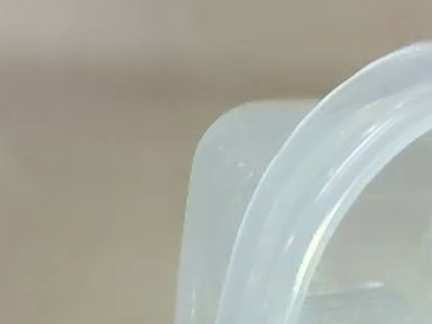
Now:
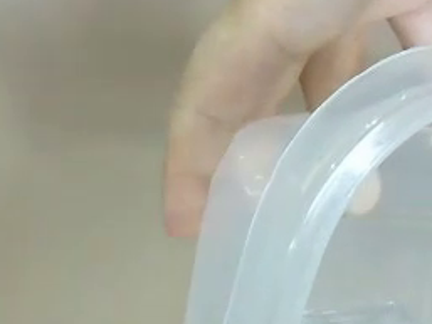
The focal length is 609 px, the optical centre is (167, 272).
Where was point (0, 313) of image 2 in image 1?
out of view
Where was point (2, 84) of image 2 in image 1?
out of view
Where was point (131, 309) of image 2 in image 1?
out of view
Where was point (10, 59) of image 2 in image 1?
out of view
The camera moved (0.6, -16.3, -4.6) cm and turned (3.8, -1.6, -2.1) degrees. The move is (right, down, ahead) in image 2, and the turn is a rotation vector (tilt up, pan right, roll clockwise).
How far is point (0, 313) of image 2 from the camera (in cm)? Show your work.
In image 1: out of view, so can't triangulate
Estimated depth ≈ 32.6 cm
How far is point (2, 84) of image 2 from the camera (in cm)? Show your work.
In image 1: out of view, so can't triangulate
Estimated depth ≈ 29.5 cm
